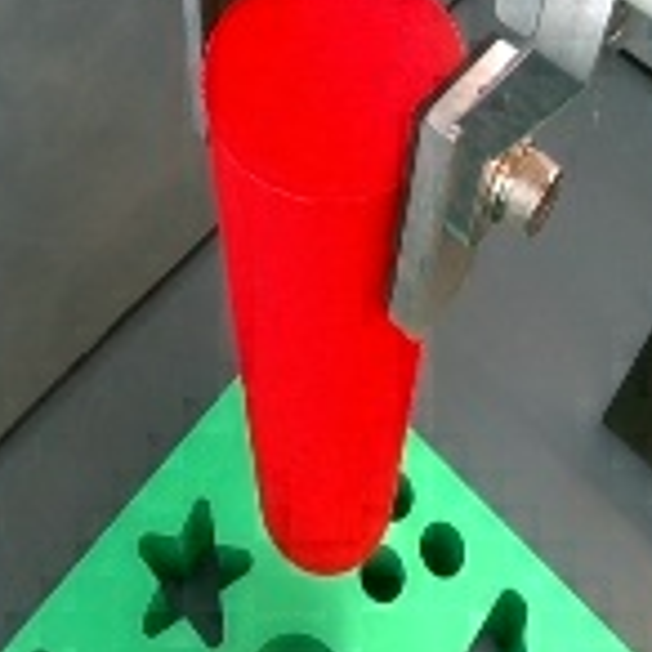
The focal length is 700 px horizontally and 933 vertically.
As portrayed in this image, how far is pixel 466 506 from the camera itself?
35.1 cm

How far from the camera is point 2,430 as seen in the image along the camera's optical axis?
40.5 centimetres

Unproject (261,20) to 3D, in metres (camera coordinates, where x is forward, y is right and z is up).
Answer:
(0.143, -0.013, 0.047)

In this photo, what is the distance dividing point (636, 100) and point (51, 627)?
1.640 feet

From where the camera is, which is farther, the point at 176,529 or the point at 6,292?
the point at 6,292

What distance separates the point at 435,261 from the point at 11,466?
35.1 centimetres

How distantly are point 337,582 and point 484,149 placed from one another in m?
0.245

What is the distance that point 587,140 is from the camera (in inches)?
21.17

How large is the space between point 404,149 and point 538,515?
313 millimetres

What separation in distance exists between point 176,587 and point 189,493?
0.051 m

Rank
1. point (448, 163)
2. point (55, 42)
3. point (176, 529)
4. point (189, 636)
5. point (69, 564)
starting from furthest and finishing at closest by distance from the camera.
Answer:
point (55, 42) → point (69, 564) → point (176, 529) → point (189, 636) → point (448, 163)

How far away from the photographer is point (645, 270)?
485 mm

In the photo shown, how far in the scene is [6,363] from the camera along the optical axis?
40.4 cm

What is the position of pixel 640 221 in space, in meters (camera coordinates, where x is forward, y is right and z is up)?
(0.505, 0.220, 0.055)

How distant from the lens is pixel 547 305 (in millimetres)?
469

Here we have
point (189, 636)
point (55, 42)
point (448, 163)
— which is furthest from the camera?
point (55, 42)

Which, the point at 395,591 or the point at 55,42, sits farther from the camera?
the point at 55,42

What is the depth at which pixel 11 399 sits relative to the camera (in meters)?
0.407

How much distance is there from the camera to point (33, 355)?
41.3 cm

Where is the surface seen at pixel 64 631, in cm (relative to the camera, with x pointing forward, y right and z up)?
(31.4, -12.1, -10.6)

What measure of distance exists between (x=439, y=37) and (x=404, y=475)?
24.1 centimetres

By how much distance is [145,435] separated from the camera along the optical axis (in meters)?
0.415

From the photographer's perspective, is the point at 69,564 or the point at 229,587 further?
the point at 69,564
